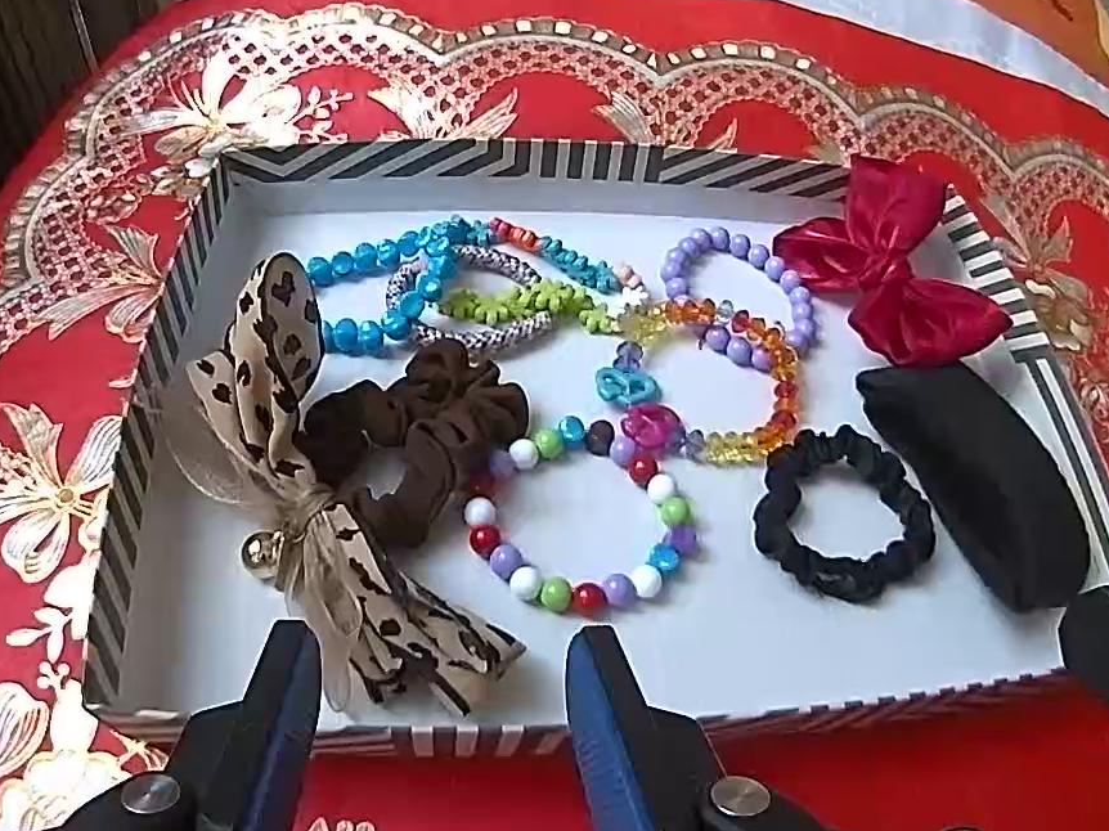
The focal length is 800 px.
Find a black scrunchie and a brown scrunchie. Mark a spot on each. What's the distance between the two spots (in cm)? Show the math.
Black scrunchie: pixel (845, 580), depth: about 22.1 cm
Brown scrunchie: pixel (452, 412), depth: about 23.7 cm
Difference in the image plane: about 13.2 cm
Depth difference = 23.7 - 22.1 = 1.6 cm
Total distance = sqrt(difference in the image plane^2 + depth difference^2) = sqrt(13.2^2 + 1.6^2) = 13.3 cm
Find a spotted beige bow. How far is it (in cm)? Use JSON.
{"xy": [387, 632], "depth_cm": 20.4}
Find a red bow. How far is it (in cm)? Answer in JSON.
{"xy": [910, 318], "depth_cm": 25.8}
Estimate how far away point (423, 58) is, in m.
0.36
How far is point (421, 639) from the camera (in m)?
0.20
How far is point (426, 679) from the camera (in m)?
0.20
